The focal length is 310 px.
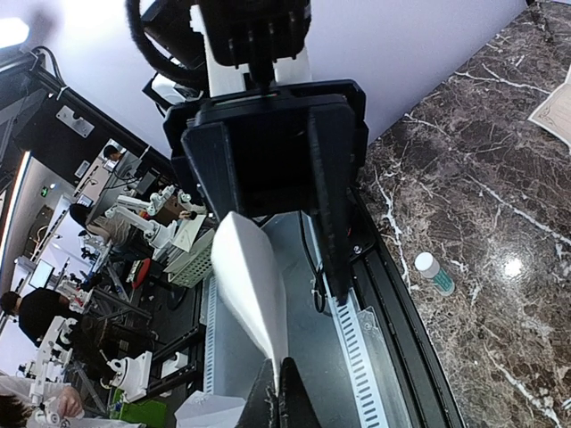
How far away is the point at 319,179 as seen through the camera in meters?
0.12

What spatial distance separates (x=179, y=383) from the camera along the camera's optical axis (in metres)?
0.68

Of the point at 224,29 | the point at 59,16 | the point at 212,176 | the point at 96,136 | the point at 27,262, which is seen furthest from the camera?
the point at 27,262

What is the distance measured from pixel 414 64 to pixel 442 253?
1.455 ft

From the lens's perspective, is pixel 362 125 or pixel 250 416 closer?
pixel 250 416

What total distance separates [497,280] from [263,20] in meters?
0.38

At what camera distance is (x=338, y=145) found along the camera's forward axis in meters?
0.12

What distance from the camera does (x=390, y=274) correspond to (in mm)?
449

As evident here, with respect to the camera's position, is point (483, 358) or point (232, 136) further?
point (483, 358)

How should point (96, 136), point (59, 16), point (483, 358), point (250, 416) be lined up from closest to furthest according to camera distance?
point (250, 416) → point (483, 358) → point (59, 16) → point (96, 136)

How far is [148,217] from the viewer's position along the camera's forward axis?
128.1cm

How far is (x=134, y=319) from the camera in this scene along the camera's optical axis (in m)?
3.14

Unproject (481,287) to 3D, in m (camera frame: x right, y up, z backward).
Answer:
(0.258, -0.092, -0.321)

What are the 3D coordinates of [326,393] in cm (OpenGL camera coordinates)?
(7.3, -26.5, -39.7)

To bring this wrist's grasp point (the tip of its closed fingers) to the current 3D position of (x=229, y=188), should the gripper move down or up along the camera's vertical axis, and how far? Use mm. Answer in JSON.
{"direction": "up", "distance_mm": 62}

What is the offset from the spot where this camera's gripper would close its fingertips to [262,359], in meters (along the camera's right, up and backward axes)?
(-0.028, -0.221, -0.440)

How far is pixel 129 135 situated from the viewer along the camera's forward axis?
2.088 feet

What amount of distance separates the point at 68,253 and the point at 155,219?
2626 mm

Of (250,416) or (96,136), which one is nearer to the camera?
(250,416)

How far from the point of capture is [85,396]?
2180 millimetres

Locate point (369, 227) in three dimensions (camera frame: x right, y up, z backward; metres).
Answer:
(0.163, -0.023, -0.524)

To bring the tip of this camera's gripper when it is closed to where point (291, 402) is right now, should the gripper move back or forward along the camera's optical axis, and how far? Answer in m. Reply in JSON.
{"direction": "back", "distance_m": 0.027}

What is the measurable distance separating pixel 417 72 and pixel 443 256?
17.42 inches

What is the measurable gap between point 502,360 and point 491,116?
40.4cm

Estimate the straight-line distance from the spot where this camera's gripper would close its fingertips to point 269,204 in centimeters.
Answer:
9.5

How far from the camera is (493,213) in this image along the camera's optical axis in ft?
1.17

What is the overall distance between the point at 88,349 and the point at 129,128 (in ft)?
2.01
